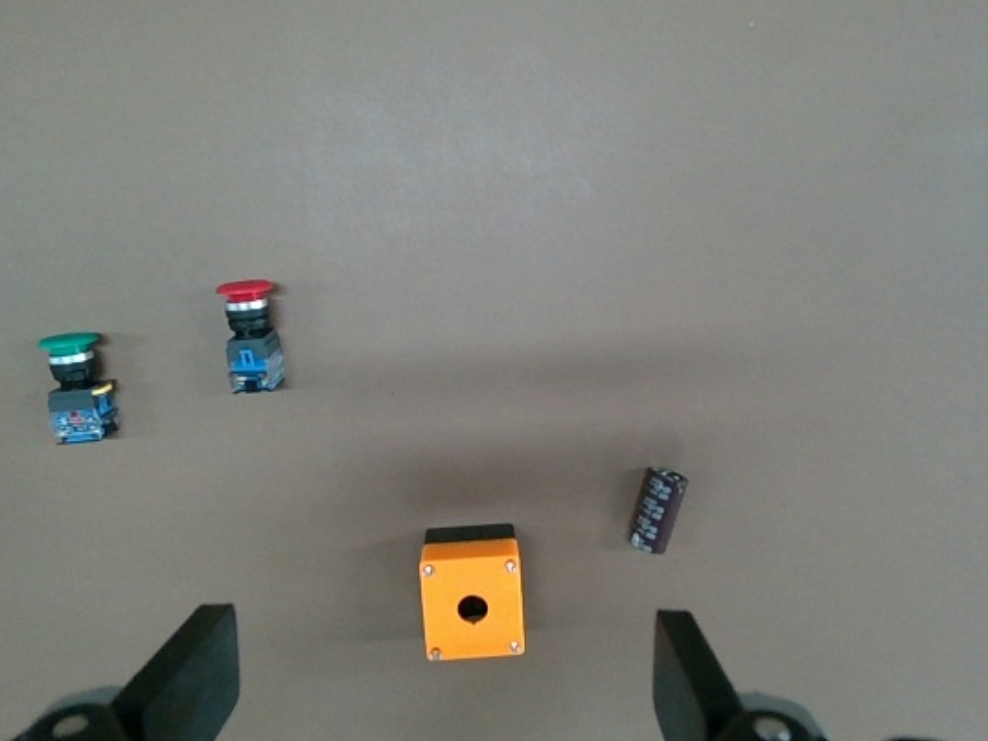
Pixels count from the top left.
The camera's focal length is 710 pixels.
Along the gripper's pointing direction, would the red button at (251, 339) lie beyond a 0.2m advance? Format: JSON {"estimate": true}
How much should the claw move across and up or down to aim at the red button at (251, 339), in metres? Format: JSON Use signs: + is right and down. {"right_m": -0.161, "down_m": -0.041}
